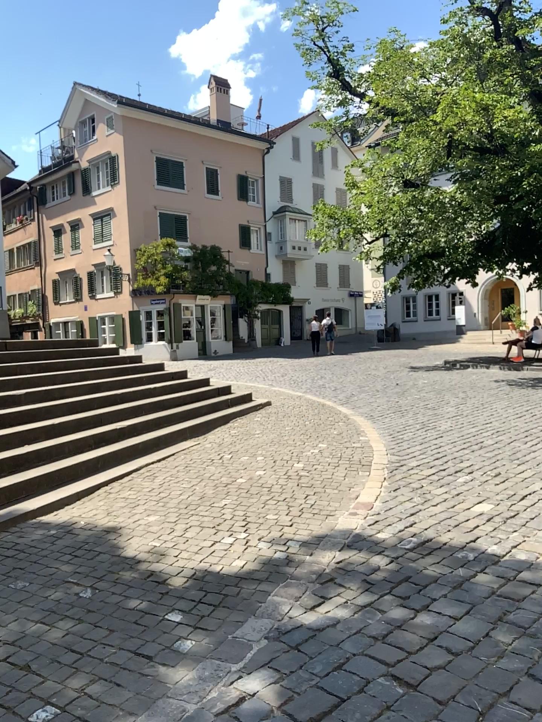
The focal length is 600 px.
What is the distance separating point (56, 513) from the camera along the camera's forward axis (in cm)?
468

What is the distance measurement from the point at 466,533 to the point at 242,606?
5.76ft

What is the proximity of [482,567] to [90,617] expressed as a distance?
2.22m

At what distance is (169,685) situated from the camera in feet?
8.38

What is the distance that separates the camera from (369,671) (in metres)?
2.58

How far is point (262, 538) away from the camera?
13.7ft

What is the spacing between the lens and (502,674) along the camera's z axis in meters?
2.52

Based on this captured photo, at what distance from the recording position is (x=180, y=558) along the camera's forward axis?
3.87 m

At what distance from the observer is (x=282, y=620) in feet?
10.0

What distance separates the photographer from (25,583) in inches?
138

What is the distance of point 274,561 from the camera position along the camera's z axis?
12.5 ft

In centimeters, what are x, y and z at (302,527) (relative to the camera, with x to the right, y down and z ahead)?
(22, 122, 438)

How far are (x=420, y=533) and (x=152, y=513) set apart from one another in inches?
79.5

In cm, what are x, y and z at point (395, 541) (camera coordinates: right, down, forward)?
(83, 123, 405)

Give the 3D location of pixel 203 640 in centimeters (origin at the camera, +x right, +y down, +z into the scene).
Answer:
(-33, 135, 289)
